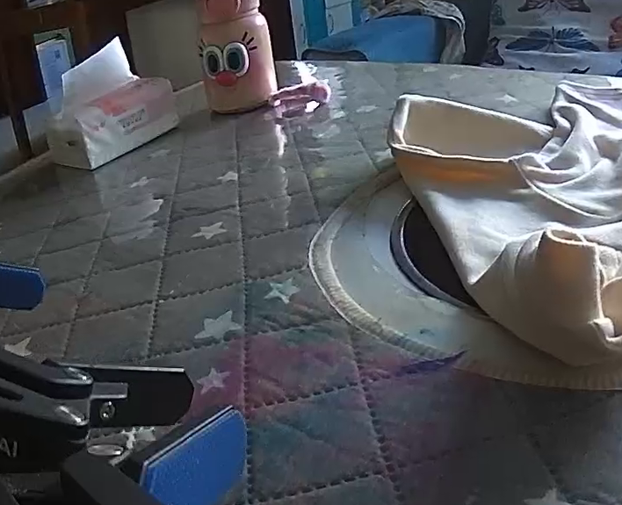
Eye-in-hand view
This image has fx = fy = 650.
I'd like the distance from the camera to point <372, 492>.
0.235 metres

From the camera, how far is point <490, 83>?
0.683 metres

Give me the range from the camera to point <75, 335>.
0.369 metres

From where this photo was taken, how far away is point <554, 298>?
0.247 metres

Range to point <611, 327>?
0.237 metres

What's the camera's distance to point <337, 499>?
0.234 metres

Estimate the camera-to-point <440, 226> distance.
0.394 metres

